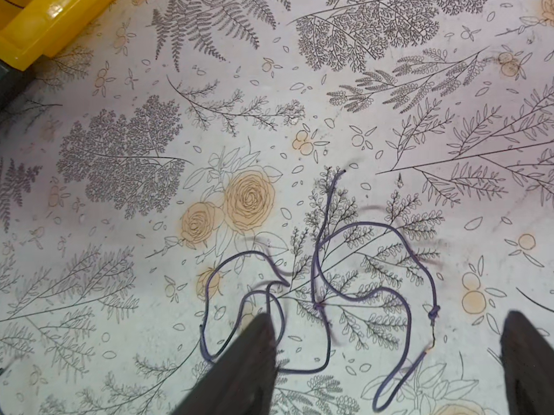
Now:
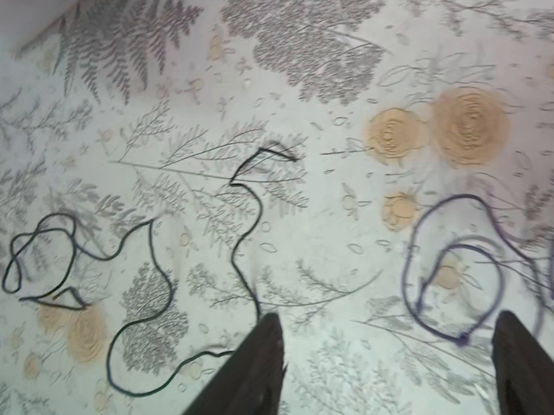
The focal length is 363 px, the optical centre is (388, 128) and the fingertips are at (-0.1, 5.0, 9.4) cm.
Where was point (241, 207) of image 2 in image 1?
[84, 328]
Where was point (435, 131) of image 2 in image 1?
[227, 211]
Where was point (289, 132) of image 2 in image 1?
[119, 248]
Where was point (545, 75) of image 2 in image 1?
[292, 148]
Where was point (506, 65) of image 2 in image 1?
[267, 149]
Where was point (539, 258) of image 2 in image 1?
[306, 282]
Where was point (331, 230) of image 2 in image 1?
[158, 319]
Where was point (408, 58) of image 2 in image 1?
[202, 162]
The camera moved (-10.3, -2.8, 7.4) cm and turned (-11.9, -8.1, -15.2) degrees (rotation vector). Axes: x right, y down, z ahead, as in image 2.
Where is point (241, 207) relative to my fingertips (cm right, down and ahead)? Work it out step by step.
Match in image 1: (84, 328)
Lens distortion: small
Corrected for the turn = (84, 328) rotated by (11.9, 8.1, 15.2) degrees = (152, 161)
Parallax in x = 152 - 241 = -89 px
Pixels from centre = 152 - 388 = -236 px
Depth = (focal length * move right - pixels from centre * move ahead) / parallax = (363 * (-10.3) - (-236) * 7.4) / (-89) = (-3738.9 - (-1746.4)) / (-89) = -1992.5 / (-89) = 22.4 cm
Right of the camera: about -9.1 cm
Down from the camera: about 4.6 cm
From the fingertips = (right, down, depth) - fingertips = (-9.1, 4.6, 22.4) - (-0.1, 5.0, 9.4) = (-9.0, -0.4, 13.0) cm
Is that point where the fingertips would close? no
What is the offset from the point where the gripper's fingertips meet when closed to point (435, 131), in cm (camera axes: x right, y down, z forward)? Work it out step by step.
Match in image 1: (227, 211)
Lens distortion: small
Corrected for the turn = (227, 211) rotated by (11.9, 8.1, 15.2) degrees = (281, 97)
Parallax in x = 281 - 435 = -154 px
Pixels from centre = 281 - 388 = -107 px
Depth = (focal length * move right - pixels from centre * move ahead) / parallax = (363 * (-10.3) - (-107) * 7.4) / (-154) = (-3738.9 - (-791.8)) / (-154) = -2947.1 / (-154) = 19.1 cm
Right of the camera = (x - centre x) * depth / focal length = (435 - 388) * 19.1 / 363 = 2.5 cm
Down from the camera = (y - centre y) * depth / focal length = (131 - 128) * 19.1 / 363 = 0.2 cm
From the fingertips = (right, down, depth) - fingertips = (2.5, 0.2, 19.1) - (-0.1, 5.0, 9.4) = (2.6, -4.8, 9.7) cm
Is that point where the fingertips would close? no
